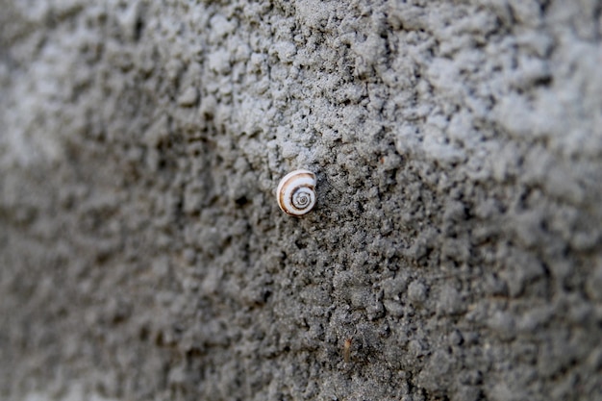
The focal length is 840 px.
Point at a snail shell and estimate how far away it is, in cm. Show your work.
Pixel: (297, 192)
Opposite edges: (290, 214), (304, 170)
Span in the image = √((304 - 290)² + (214 - 170)²) = 46 px
Actual span ≈ 1.4 cm
Depth = focal length × actual span / span in the image = 840 × 1.4 / 46 = 25.6 cm
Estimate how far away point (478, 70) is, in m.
0.23
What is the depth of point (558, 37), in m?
0.22
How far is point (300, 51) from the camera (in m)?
0.26
